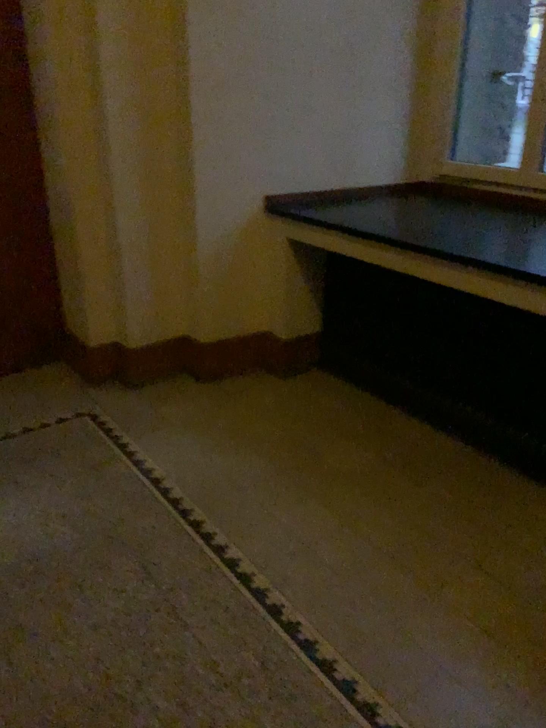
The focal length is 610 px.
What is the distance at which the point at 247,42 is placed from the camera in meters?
2.80

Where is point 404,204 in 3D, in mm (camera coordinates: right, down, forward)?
(695, -797, 3203)

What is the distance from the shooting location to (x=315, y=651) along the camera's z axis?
5.64 feet

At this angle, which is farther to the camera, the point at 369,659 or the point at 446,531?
the point at 446,531

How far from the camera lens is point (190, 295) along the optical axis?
3.22 m

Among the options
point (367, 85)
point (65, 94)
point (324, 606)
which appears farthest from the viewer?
point (367, 85)

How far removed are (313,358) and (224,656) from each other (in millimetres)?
1908

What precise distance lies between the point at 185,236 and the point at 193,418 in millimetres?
941

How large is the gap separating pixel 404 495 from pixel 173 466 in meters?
0.95

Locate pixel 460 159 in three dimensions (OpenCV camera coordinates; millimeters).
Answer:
(1149, -1198, 3701)

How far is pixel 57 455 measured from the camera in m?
2.62

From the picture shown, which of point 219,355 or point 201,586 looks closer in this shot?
point 201,586

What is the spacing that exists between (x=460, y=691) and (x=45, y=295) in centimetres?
275

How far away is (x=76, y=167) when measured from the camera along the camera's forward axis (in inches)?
113

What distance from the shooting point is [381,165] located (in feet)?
11.2

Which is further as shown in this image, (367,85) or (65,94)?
(367,85)

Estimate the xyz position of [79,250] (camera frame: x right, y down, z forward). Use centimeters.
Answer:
(-96, -53, 302)

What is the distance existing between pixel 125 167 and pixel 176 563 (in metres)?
1.81

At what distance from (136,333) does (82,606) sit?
160cm

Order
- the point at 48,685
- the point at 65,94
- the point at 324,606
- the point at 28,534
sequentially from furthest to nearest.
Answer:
the point at 65,94
the point at 28,534
the point at 324,606
the point at 48,685

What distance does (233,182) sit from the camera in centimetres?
302

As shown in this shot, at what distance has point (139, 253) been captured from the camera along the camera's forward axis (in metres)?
3.05

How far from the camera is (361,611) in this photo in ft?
6.06
